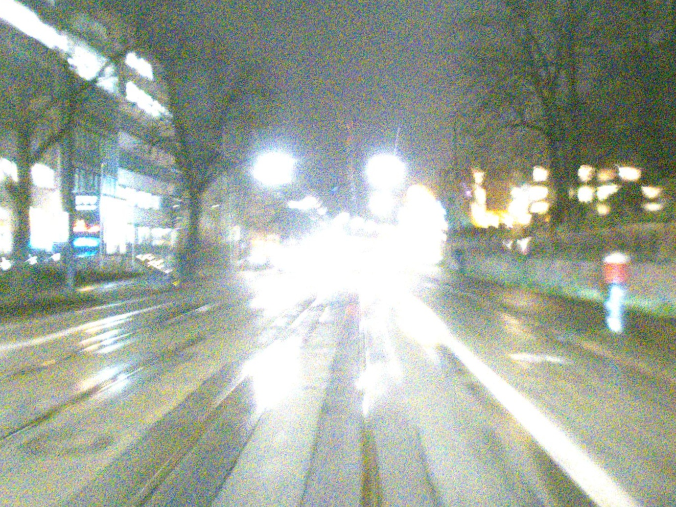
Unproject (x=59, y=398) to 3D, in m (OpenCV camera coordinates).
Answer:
(-3.01, 1.49, 8.73)

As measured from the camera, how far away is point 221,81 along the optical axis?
4442 cm

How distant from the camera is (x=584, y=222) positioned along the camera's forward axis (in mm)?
23372

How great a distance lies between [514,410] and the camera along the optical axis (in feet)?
25.3

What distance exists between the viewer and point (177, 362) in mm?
10939

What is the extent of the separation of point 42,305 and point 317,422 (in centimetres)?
1701

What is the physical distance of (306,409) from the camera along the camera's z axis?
25.2 feet

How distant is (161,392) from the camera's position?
8.79m

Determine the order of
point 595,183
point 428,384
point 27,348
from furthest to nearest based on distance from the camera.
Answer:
point 595,183 > point 27,348 > point 428,384

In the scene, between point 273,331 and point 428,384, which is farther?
point 273,331

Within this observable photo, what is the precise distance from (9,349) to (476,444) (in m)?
9.87

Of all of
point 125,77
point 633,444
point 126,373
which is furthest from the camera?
point 125,77

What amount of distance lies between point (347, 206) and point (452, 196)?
8334mm

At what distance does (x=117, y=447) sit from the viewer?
6448mm

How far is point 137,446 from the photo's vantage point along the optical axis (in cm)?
643

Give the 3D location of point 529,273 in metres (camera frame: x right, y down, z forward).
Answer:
(7.52, 0.77, 30.72)

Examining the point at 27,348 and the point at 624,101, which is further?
the point at 624,101

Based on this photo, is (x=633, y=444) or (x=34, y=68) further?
(x=34, y=68)

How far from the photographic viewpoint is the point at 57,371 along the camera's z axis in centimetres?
1066

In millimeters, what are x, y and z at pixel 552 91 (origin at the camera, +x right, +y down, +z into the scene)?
(9601, -6912, 34861)

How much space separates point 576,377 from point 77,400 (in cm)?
595

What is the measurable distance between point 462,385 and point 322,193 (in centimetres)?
5240

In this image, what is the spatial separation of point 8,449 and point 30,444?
17 centimetres
